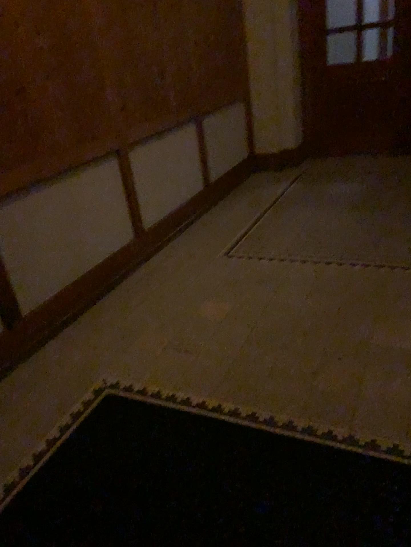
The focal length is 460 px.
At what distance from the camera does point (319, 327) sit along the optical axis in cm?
243

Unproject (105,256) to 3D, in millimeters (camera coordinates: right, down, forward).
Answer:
(-685, -77, 3137)

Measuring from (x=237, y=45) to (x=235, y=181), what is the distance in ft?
4.69

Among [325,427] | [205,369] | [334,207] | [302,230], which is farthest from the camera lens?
[334,207]

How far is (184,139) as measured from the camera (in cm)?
398

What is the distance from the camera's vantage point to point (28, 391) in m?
2.24

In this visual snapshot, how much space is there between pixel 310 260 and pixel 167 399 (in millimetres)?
1538

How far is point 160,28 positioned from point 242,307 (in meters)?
2.24

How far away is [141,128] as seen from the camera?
132 inches

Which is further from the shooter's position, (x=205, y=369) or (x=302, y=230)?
(x=302, y=230)

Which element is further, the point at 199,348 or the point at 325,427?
the point at 199,348

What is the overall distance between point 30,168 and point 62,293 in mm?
760

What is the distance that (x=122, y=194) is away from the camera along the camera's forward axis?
325 centimetres

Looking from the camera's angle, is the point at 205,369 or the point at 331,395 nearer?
the point at 331,395

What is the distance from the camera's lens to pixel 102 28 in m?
2.85

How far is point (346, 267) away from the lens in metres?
2.98

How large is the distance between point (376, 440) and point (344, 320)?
83 centimetres

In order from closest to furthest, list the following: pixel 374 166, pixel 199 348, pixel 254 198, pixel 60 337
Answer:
pixel 199 348
pixel 60 337
pixel 254 198
pixel 374 166

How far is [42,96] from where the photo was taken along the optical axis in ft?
8.11

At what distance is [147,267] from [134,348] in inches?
39.3

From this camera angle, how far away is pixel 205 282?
3.03m

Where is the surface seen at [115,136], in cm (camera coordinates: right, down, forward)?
(-60, -89, 310)

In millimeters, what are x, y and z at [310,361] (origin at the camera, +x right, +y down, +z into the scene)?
(507, 449, 2184)
